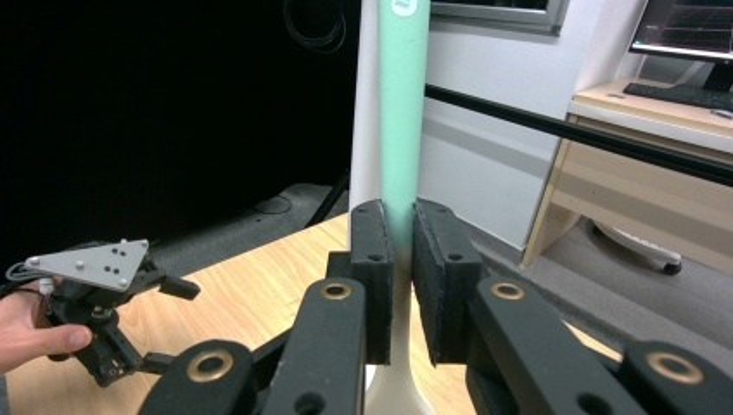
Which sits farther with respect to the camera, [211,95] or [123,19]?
[211,95]

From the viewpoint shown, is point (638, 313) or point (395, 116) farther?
point (638, 313)

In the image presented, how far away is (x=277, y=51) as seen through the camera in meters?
1.47

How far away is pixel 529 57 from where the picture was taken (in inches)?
50.88

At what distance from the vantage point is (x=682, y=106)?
1.17 meters

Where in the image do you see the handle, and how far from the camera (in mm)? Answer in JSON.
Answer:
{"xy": [401, 104], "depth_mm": 89}

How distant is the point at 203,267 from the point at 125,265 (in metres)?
1.22

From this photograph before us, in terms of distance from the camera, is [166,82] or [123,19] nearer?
[123,19]

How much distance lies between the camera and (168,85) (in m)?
1.27

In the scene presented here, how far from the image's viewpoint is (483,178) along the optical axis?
1.57 metres

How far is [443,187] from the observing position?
1.74m

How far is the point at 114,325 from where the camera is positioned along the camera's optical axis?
1.126 feet

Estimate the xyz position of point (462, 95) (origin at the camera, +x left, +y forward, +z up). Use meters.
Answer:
(-0.329, 1.263, 0.380)

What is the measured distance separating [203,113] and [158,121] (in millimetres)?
159

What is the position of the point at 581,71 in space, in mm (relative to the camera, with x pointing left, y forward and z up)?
(-697, 1197, 440)

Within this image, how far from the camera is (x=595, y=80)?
4.303 feet

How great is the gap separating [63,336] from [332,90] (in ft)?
5.16

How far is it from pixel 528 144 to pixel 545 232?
39.8cm
